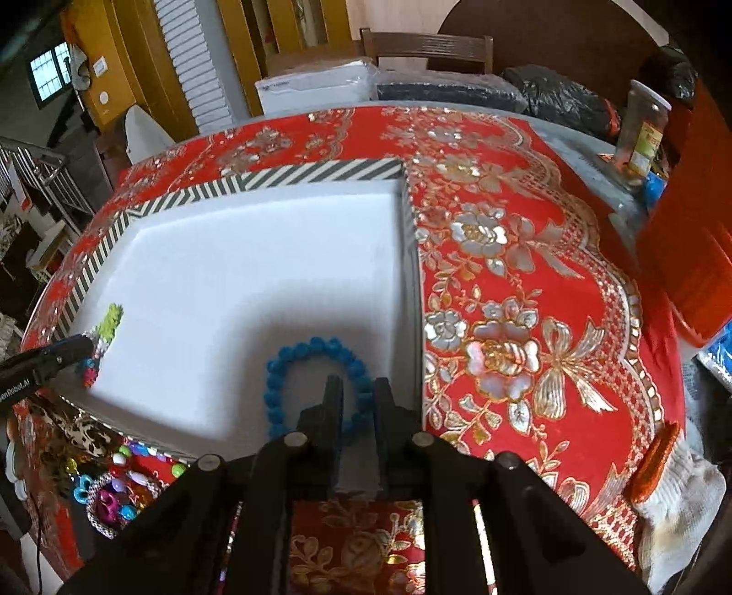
Q: Where along the depth axis is point (477, 199), counting from the camera?
[A] 0.220 meters
[B] 0.102 meters
A: A
Q: For point (166, 272) and point (466, 85), which is farther from the camera?
[A] point (466, 85)
[B] point (166, 272)
A: A
Q: Point (361, 83) — depth?
[A] 0.440 meters
[B] 0.091 meters
[C] 0.200 meters
A: A
Q: What's the distance between point (361, 83) and point (166, 272)?
[A] 0.529 meters
[B] 0.164 meters
[C] 0.295 meters
A: A
Q: I want the one farther from the camera, point (347, 377) or point (195, 232).
[A] point (347, 377)
[B] point (195, 232)
A: B
Q: Give me the depth of point (548, 132).
[A] 0.329 meters
[B] 0.657 meters
A: A
